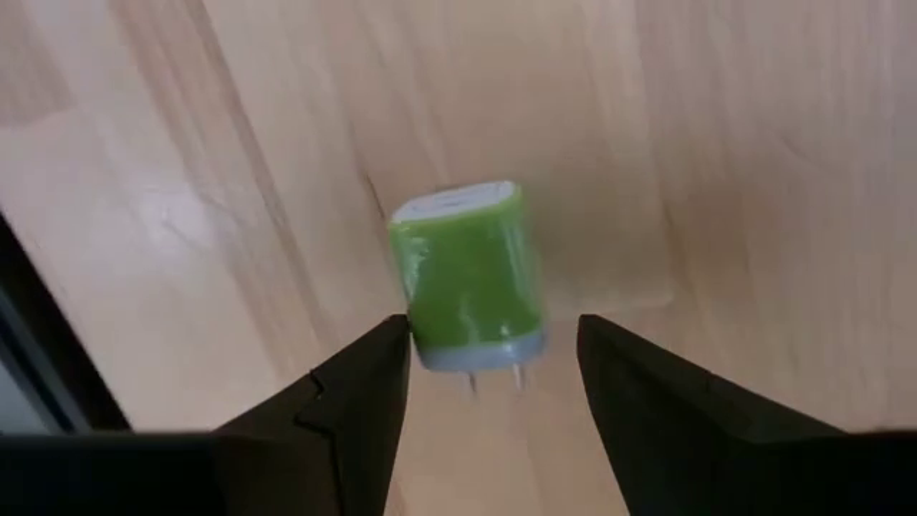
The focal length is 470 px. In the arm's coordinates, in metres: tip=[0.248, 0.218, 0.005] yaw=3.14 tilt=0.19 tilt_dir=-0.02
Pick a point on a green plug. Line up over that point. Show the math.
Green plug: pixel (469, 273)
Spot straight below the gripper: (501, 334)
Offset right in the image ~ -0.006 m
Offset up in the image ~ 0.019 m
Image right, in the arm's axes = (cos(yaw), sin(yaw)) = (cos(3.14), sin(3.14)) = (-1.000, 0.002)
Image up, in the arm's axes = (-sin(yaw), cos(yaw)) = (-0.002, -1.000)
Move = offset right * image right + offset up * image up = -0.006 * (-1.000, 0.002) + 0.019 * (-0.002, -1.000) = (0.006, -0.019) m
Target = tip + move = (0.248, 0.218) + (0.006, -0.019) = (0.254, 0.199) m
Length of the move = sqrt(0.006**2 + (-0.019)**2) = 0.01992 m
Lined up to begin with (within 0.02 m)? 0.01992 < 0.02, so yes
